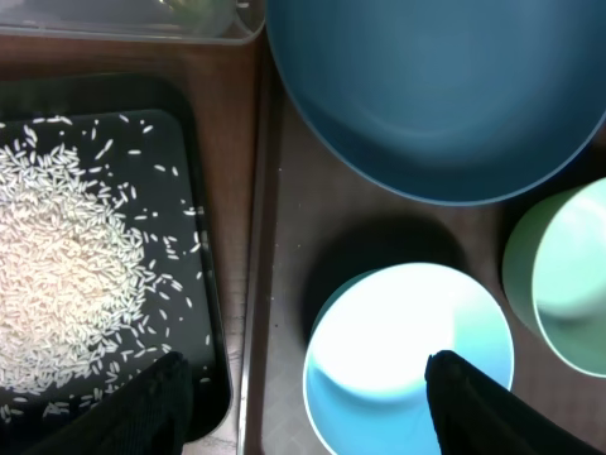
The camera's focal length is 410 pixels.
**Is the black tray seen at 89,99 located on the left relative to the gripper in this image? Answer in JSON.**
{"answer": true}

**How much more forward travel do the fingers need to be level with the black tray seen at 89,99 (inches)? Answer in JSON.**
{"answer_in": 6.3}

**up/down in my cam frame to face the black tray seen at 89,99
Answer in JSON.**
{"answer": "up"}

